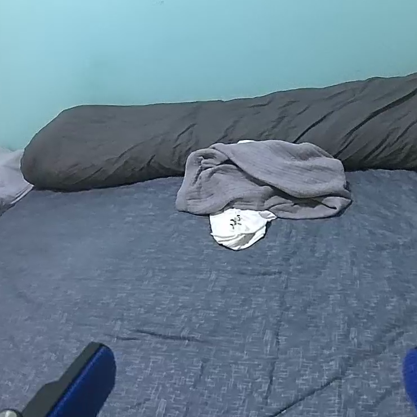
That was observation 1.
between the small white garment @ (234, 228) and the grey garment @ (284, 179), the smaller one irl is the small white garment.
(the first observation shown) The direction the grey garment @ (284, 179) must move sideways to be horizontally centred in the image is left.
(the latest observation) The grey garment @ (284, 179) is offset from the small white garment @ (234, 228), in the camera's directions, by 0.118 metres to the right, 0.122 metres up and 0.051 metres forward.
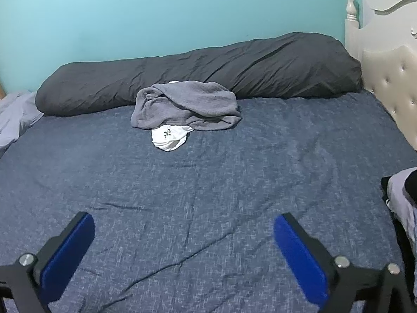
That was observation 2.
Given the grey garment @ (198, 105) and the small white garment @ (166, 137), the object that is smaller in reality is the small white garment.
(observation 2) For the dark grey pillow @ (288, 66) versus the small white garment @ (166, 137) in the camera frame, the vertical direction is up.
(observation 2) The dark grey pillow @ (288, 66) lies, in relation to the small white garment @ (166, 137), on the right side of it in the image.
